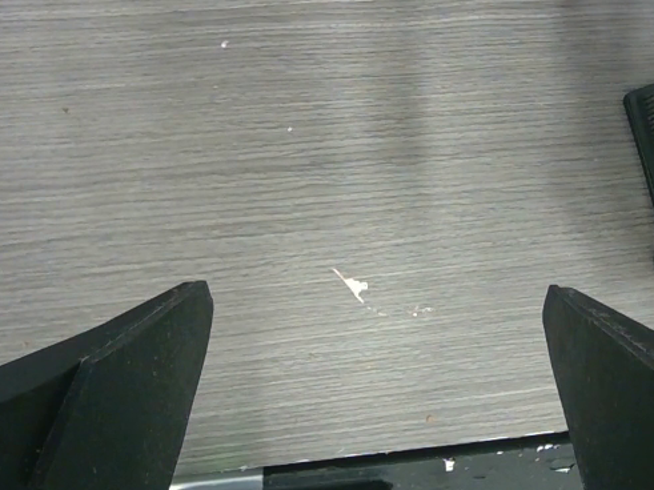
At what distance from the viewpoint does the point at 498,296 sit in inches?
11.48

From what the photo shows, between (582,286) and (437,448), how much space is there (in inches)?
4.71

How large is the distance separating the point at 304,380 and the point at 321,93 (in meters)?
0.14

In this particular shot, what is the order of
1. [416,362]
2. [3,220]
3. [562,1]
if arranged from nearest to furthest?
[562,1]
[3,220]
[416,362]

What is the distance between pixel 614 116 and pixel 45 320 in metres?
0.29

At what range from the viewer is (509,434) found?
1.041ft

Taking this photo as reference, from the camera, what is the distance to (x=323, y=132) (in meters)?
0.26

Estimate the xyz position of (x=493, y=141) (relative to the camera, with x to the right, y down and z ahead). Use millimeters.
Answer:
(80, -49, 267)

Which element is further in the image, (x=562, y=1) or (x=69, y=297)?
(x=69, y=297)

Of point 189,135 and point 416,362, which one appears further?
point 416,362

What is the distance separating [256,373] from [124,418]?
7.86 inches

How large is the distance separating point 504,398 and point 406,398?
0.05 m

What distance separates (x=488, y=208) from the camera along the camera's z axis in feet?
0.91

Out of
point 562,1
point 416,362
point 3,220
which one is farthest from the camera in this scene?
point 416,362

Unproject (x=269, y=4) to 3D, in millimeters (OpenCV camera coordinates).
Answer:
(-24, -104, 247)

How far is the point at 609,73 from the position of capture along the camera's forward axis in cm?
25.8

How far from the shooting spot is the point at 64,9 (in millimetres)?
247

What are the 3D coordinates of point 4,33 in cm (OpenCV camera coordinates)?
(-13.3, -8.8, 24.9)

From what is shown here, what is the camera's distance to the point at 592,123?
0.27m

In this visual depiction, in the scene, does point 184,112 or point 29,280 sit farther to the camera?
point 29,280

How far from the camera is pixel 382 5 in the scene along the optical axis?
9.75 inches

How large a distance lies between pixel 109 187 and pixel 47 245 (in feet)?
0.13

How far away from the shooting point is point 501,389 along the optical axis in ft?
1.01
